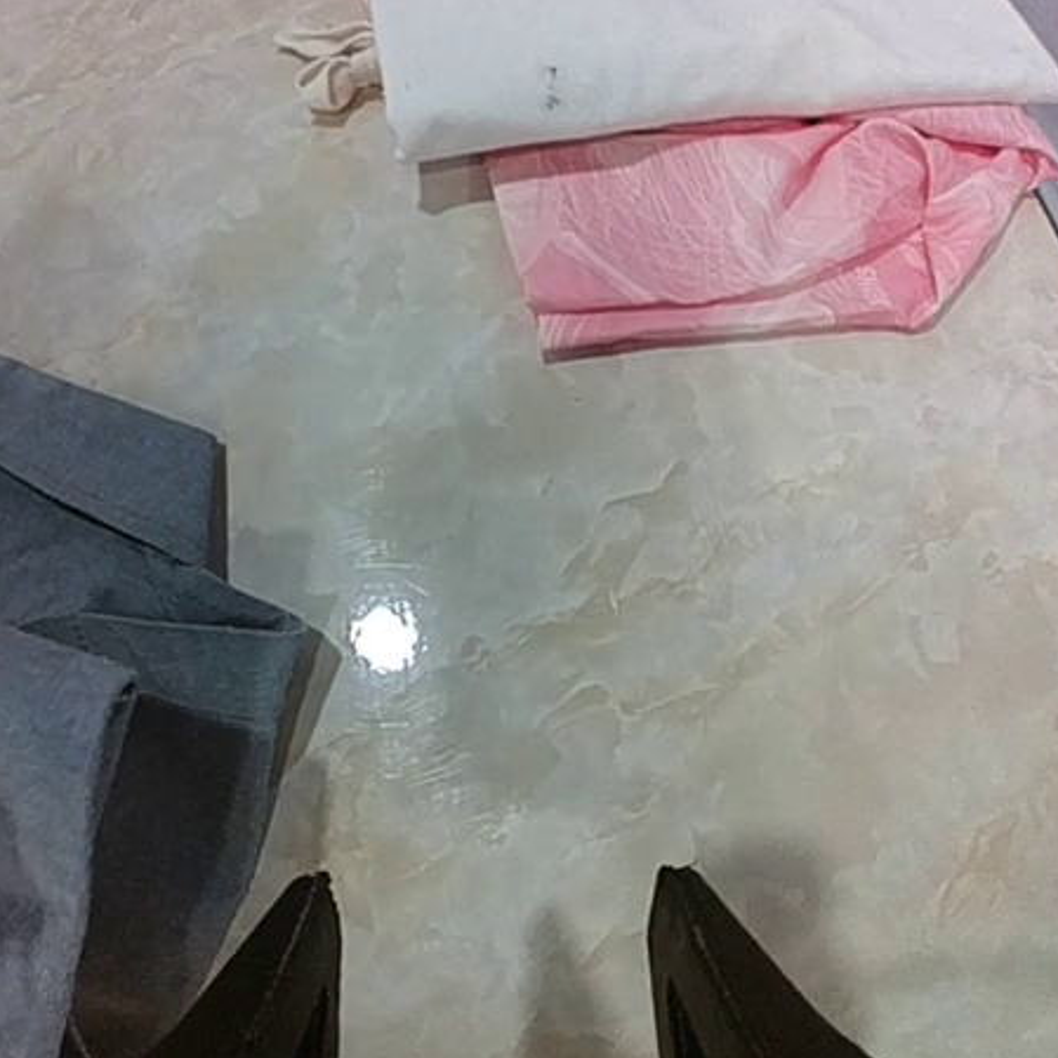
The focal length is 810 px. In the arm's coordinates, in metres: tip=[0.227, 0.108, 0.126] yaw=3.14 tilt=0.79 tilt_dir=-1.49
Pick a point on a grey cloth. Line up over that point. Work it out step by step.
Grey cloth: at (5, 724)
Where the gripper would land: (530, 843)
Gap right in the image ≈ -0.096 m
Gap up in the image ≈ 0.024 m
Image right, in the arm's axes = (cos(yaw), sin(yaw)) = (cos(3.14), sin(3.14)) = (-1.000, 0.002)
Image up, in the arm's axes = (-sin(yaw), cos(yaw)) = (-0.002, -1.000)
Move = gap right × image right + gap up × image up = -0.096 × (-1.000, 0.002) + 0.024 × (-0.002, -1.000) = (0.096, -0.024) m
New position = tip + move = (0.227, 0.108) + (0.096, -0.024) = (0.323, 0.084) m
Length of the move = √(0.096² + (-0.024)²) = 0.099 m
Lined up already (within 0.02 m)? 0.099 ≥ 0.02, so no
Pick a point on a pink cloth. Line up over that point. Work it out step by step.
Pink cloth: at (734, 229)
Where the gripper would land: (530, 843)
Gap right in the image ≈ 0.076 m
Gap up in the image ≈ 0.185 m
Image right, in the arm's axes = (cos(yaw), sin(yaw)) = (cos(3.14), sin(3.14)) = (-1.000, 0.002)
Image up, in the arm's axes = (-sin(yaw), cos(yaw)) = (-0.002, -1.000)
Move = gap right × image right + gap up × image up = 0.076 × (-1.000, 0.002) + 0.185 × (-0.002, -1.000) = (-0.076, -0.185) m
New position = tip + move = (0.227, 0.108) + (-0.076, -0.185) = (0.151, -0.077) m
Length of the move = √((-0.076)² + (-0.185)²) = 0.200 m
Lined up already (within 0.02 m)? 0.200 ≥ 0.02, so no
